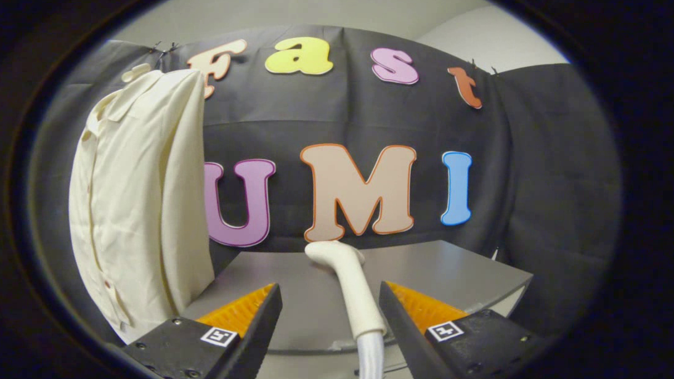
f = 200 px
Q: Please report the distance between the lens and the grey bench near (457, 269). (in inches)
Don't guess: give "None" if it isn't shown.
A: 11.6 inches
